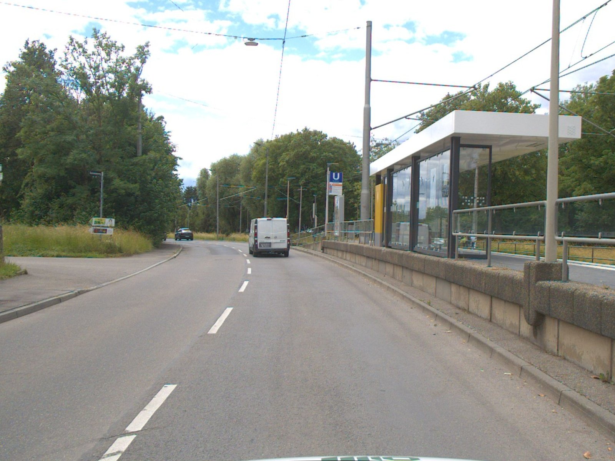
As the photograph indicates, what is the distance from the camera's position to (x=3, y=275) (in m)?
16.0

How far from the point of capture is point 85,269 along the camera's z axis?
2151 cm

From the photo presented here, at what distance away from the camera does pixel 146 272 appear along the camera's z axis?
2150 cm

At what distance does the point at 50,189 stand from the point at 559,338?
127 ft

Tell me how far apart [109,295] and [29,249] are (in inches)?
586

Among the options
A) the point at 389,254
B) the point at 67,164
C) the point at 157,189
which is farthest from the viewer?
the point at 157,189

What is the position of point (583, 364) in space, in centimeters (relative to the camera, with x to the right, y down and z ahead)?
(281, 130, 619)

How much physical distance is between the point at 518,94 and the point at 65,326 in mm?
45893

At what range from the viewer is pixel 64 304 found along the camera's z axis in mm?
12711

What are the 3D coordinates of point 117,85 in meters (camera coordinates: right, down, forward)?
(-11.55, -8.42, 38.41)

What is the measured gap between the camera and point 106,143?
37.8 meters

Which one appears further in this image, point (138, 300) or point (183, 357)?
point (138, 300)

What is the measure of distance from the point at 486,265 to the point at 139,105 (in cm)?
3943

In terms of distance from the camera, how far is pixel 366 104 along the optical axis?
25.0m

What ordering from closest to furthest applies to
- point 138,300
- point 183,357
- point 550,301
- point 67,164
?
point 550,301 → point 183,357 → point 138,300 → point 67,164

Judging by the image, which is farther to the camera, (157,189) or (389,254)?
(157,189)

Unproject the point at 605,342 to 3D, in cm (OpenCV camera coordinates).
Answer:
(283, 102, 577)

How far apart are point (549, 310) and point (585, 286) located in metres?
0.59

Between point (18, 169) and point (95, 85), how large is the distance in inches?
576

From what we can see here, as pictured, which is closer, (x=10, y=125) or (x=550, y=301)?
(x=550, y=301)

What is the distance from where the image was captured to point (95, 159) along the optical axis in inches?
1464

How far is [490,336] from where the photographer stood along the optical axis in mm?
8115

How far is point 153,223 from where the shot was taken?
128 feet
